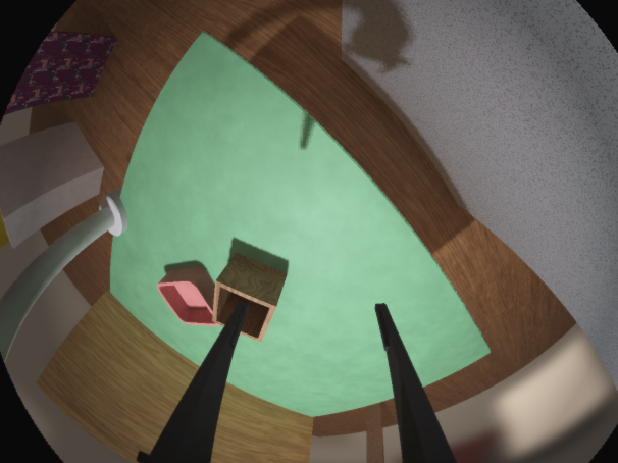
**Question:** Operator question: is the tray at column 188, row 297 on the right of the gripper?
**Answer:** no

**Question:** How much should the end effector move right or left, up or down, and forward or back to get to pixel column 295, row 130?
**Answer:** left: 2.6 cm, up: 10.3 cm and forward: 16.3 cm

**Question:** Relative to my fingertips, how far to the side is the bin at column 249, row 286?
**Answer:** left: 9.2 cm

**Question:** In the end effector's frame, what displacement reaches pixel column 457, row 308?
**Answer:** right: 25.9 cm, down: 18.1 cm and forward: 15.1 cm

**Question:** How much more forward travel do the fingers need to be level with the tray at column 188, row 297?
**Answer:** 18.0 cm

**Question:** In the direction the gripper is pointing, how far off is the bin at column 249, row 286?
**Answer:** 11.7 cm

